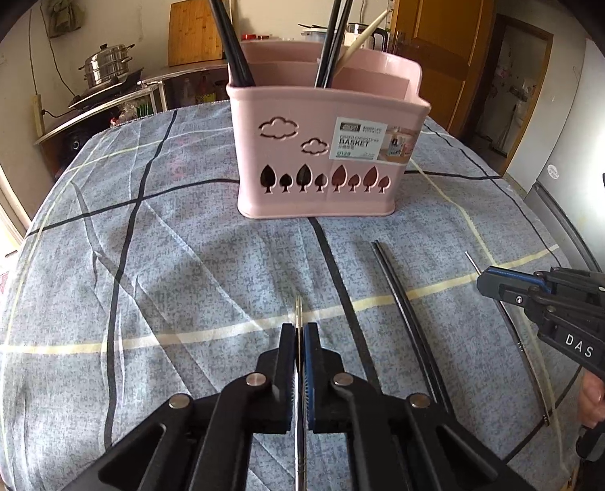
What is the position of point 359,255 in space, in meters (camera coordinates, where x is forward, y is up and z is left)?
(0.184, -0.007, -0.043)

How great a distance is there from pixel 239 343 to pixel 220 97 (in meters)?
1.447

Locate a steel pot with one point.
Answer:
(107, 66)

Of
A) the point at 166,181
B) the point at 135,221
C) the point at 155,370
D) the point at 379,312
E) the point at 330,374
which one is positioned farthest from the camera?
the point at 166,181

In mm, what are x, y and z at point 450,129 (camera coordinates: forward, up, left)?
(1449, 883, -1082)

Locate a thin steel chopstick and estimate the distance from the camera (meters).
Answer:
(299,308), 0.150 meters

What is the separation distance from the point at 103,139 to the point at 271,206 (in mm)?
423

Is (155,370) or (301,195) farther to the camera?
(301,195)

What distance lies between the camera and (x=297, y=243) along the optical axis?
0.614ft

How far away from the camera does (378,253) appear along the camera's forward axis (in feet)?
0.612

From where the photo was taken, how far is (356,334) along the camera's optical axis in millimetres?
143

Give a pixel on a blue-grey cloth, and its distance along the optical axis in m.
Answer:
(180, 251), 0.171 m

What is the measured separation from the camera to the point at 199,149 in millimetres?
275

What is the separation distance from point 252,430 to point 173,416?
0.084 feet

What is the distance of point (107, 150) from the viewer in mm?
297

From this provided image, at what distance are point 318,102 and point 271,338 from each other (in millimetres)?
149

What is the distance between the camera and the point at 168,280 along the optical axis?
6.08 inches

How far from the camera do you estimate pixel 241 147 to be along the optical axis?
0.164 metres

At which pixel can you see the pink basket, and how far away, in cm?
(330,150), 17.1 cm

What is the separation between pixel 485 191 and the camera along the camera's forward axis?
282 mm
